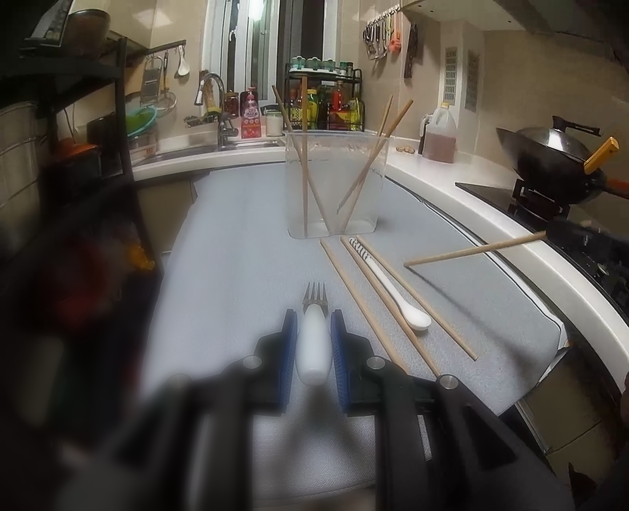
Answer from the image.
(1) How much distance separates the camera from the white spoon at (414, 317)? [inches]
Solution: 8.5 in
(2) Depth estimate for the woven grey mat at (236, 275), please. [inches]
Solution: 11.0 in
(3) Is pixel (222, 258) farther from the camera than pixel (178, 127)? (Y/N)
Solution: N
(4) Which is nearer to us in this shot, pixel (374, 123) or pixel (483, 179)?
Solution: Pixel (483, 179)
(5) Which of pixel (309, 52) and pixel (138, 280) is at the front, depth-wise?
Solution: Pixel (138, 280)
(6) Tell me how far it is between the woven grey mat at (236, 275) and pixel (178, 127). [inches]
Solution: 48.7 in
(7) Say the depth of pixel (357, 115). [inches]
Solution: 43.4 in
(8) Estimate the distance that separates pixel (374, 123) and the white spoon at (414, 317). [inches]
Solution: 43.9 in
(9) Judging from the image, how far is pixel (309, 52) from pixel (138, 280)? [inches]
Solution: 57.9 in
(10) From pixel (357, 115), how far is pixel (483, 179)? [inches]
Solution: 29.2 in
